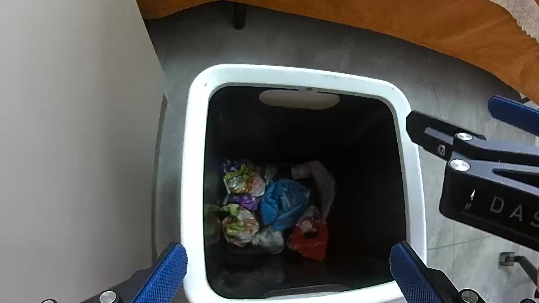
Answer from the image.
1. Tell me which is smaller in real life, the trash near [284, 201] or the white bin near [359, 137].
The trash
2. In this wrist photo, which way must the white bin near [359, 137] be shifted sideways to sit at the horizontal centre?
Left
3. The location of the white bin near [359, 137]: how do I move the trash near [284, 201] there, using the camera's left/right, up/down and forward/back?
Right 3.5in, up 3.4in, back 4.2in
